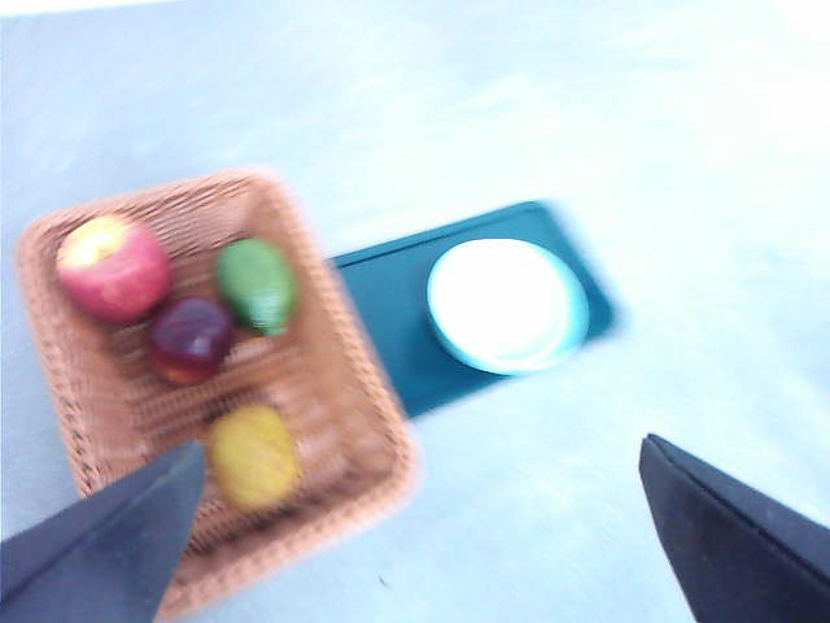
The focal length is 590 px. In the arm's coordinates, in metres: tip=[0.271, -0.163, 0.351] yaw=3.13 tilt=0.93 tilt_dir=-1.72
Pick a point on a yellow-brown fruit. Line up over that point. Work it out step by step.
Yellow-brown fruit: pixel (253, 456)
Spot straight below the gripper: (336, 611)
Offset right in the picture: about -0.064 m
Offset up in the picture: about 0.083 m
Picture right, in the arm's axes = (cos(yaw), sin(yaw)) = (cos(3.13), sin(3.13)) = (-1.000, 0.012)
Picture up, in the arm's axes = (-sin(yaw), cos(yaw)) = (-0.012, -1.000)
Move = offset right * picture right + offset up * picture up = -0.064 * (-1.000, 0.012) + 0.083 * (-0.012, -1.000) = (0.063, -0.084) m
Target = tip + move = (0.271, -0.163) + (0.063, -0.084) = (0.334, -0.247) m
Distance to move = sqrt(0.063^2 + (-0.084)^2) = 0.105 m
Lined up to begin with (within 0.02 m)? 0.105 >= 0.02, so no
